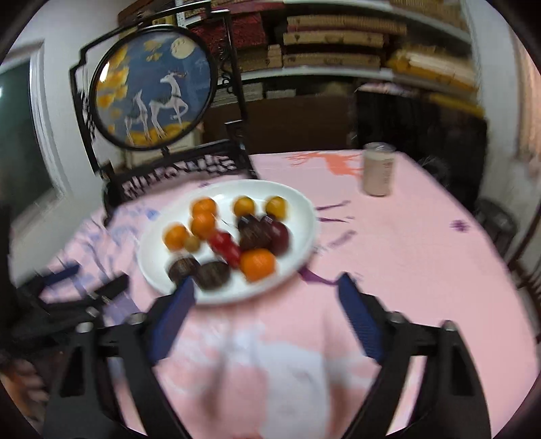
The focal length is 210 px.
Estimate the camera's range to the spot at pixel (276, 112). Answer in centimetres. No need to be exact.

About 102 centimetres

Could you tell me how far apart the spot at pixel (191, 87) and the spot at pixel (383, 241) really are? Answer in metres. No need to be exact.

About 0.47 metres

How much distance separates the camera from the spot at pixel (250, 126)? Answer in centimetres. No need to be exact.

About 108 centimetres

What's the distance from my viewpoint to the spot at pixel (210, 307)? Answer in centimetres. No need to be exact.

About 20 centimetres

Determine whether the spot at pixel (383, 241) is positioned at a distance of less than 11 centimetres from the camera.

No

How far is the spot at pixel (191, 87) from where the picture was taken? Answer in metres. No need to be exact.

About 0.37 metres

